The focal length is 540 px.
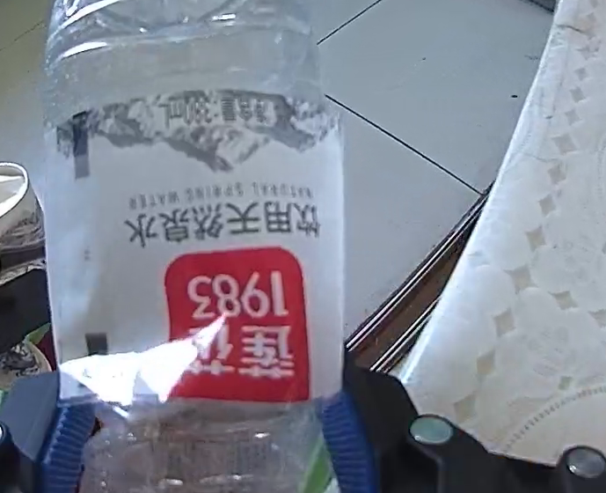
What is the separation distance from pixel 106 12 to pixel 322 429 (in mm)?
88

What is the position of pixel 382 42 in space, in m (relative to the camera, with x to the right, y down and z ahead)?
(0.145, -0.346, 0.886)

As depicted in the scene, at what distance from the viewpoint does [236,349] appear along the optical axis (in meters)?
0.084

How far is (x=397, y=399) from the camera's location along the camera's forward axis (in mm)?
95

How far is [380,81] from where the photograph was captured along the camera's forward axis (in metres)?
0.838

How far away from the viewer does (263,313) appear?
8.5 cm

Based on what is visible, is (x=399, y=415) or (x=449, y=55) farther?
(x=449, y=55)

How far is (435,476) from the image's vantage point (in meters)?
0.076

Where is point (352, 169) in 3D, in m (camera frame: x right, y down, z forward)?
(0.070, -0.106, 0.752)

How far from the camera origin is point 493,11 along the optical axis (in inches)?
35.95

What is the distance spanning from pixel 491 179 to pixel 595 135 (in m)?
0.562

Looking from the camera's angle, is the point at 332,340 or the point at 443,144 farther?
the point at 443,144

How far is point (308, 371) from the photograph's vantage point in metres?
0.087

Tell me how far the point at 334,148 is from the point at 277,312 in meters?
0.032

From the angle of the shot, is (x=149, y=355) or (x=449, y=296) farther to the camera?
(x=449, y=296)

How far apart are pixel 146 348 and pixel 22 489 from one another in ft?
0.102

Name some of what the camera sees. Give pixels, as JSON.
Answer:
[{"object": "empty clear plastic water bottle", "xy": [194, 213]}]

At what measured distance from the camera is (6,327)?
13.6 cm
